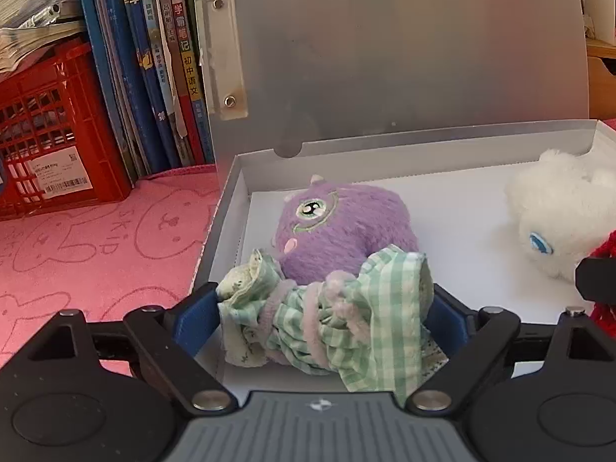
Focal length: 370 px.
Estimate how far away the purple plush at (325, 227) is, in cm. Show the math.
Actual size ~ 6.8 cm
Edges: (275, 239), (406, 208)
Size in pixels = sqrt((406 - 275)**2 + (239 - 208)**2) = 135 px
Depth = focal length * actual size / size in pixels = 370 * 6.8 / 135 = 18.6 cm
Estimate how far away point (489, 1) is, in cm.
24.1
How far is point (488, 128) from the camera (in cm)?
25.3
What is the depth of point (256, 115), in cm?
26.2
